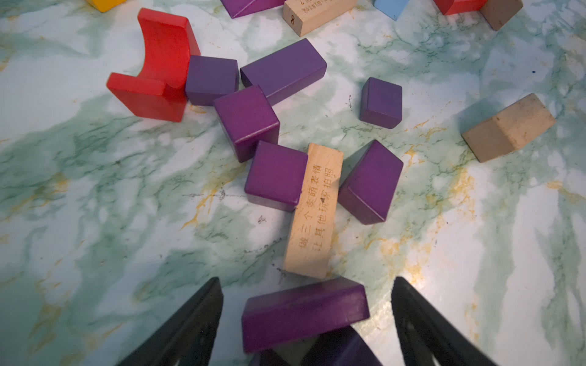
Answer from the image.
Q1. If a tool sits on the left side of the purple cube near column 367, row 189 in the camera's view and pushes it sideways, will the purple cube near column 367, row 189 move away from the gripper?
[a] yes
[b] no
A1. a

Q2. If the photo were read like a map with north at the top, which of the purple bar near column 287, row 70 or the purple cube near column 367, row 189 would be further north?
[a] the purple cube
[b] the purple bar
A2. b

